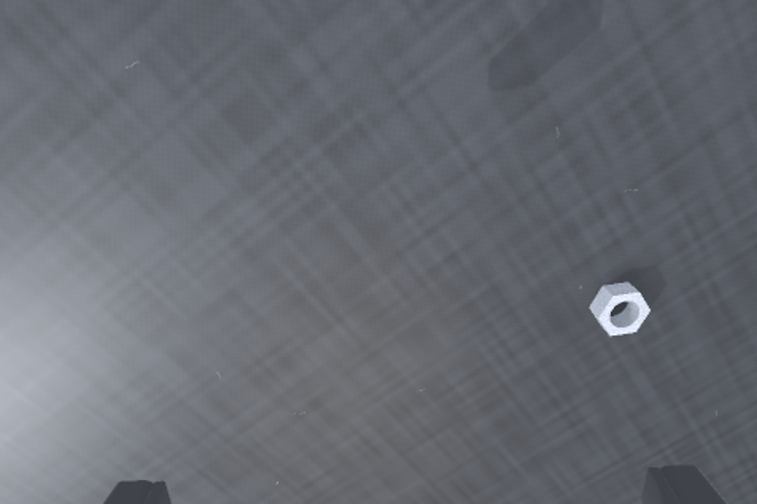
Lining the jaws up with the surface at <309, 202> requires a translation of 1.3 in left and 1.4 in up.
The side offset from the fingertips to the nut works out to 3.8 in right.
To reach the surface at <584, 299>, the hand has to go right.
